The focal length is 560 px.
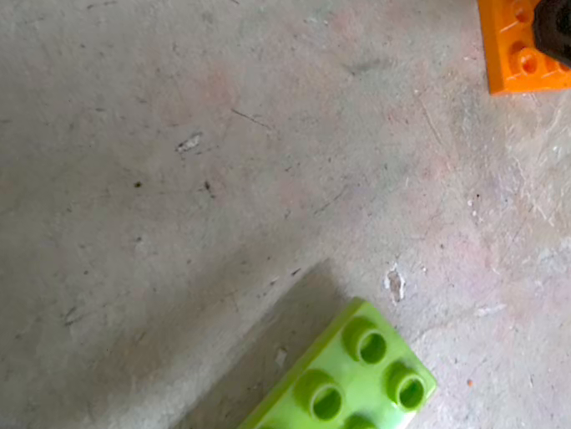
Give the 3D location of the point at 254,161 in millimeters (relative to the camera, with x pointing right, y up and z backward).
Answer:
(-7, 14, -165)

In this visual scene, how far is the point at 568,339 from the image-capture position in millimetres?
188

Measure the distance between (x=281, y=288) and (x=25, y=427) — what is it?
6.2cm

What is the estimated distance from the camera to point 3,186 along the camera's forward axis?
0.153 meters

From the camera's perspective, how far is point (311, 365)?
0.150 m

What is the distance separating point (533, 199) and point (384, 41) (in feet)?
0.243

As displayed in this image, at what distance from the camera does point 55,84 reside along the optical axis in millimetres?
155

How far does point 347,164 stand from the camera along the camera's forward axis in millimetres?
171

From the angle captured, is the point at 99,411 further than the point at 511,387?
No

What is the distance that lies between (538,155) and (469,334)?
0.064 m

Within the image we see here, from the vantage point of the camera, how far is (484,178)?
0.181 metres

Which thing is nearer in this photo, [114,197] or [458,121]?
[114,197]

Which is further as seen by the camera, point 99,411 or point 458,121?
point 458,121

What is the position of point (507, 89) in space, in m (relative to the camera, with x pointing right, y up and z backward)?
(0.074, 0.039, -0.176)

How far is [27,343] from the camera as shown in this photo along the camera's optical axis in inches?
6.08

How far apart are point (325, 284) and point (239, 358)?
0.029 m

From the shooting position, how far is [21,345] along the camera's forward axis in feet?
0.505

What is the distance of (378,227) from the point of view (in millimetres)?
173

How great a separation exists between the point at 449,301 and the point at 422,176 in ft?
0.127

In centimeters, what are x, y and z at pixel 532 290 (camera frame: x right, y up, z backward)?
(8.6, -2.6, -18.5)

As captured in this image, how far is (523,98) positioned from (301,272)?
96mm
